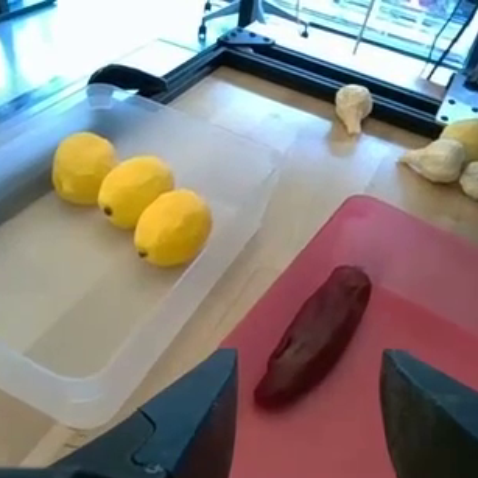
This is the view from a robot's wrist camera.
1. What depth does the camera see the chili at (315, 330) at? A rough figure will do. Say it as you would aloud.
Thirty-three centimetres.
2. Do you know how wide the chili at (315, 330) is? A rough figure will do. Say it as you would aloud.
Four centimetres.
